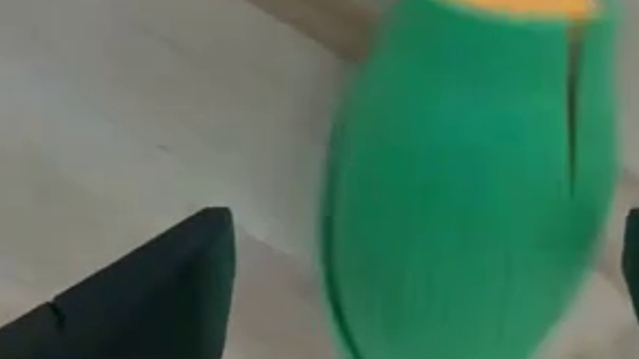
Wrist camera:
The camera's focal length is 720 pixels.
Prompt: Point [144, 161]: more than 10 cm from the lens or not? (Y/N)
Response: Y

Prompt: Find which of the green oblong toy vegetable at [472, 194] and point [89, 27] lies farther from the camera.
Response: Point [89, 27]

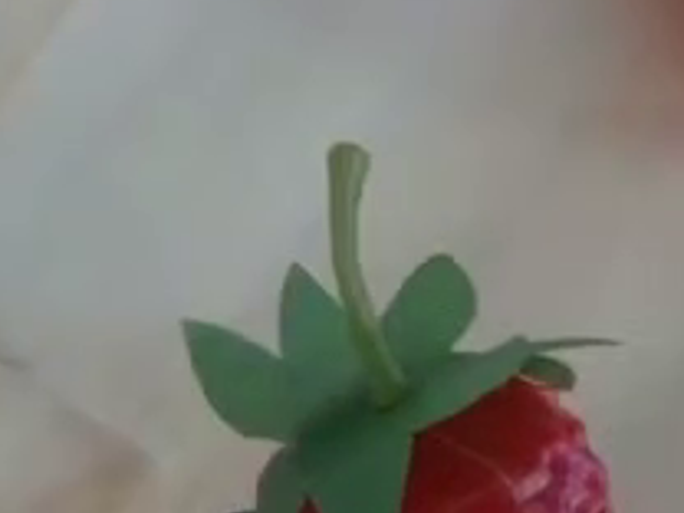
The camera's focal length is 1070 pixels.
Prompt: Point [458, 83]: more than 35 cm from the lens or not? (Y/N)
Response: N

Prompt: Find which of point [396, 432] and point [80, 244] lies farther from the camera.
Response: Point [80, 244]

